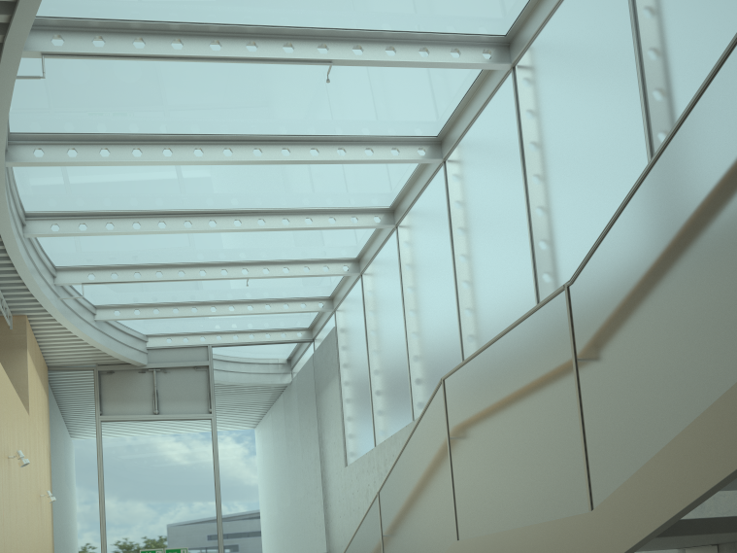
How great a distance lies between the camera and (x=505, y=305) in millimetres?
7954

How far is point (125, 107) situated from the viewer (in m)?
8.19

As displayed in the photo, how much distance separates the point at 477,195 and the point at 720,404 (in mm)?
6163

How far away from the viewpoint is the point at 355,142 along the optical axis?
9.41 m

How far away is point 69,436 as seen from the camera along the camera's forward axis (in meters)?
13.9

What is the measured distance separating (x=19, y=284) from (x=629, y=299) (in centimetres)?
903

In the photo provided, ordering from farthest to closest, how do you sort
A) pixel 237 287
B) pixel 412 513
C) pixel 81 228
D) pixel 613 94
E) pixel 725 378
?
pixel 237 287 → pixel 81 228 → pixel 613 94 → pixel 412 513 → pixel 725 378

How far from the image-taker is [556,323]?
3811 mm

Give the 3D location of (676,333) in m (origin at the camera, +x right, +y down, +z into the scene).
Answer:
(1.09, 0.20, 2.99)

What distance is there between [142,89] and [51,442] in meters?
8.01

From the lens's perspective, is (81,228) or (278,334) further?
(278,334)

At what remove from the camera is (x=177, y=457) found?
14.3m

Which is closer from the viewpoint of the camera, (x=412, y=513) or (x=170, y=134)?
(x=412, y=513)

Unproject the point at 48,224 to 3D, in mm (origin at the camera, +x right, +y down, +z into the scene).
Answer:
(-3689, -557, 9948)

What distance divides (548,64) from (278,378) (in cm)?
912

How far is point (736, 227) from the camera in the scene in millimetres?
2765

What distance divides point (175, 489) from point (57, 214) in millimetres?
5925

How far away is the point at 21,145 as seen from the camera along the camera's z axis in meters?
8.41

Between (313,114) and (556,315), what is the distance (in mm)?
5452

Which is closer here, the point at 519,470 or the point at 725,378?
the point at 725,378

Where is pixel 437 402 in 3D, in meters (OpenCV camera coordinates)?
(0.43, 0.78, 5.17)

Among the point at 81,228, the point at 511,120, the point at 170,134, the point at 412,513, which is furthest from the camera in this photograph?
the point at 81,228

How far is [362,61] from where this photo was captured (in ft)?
25.3
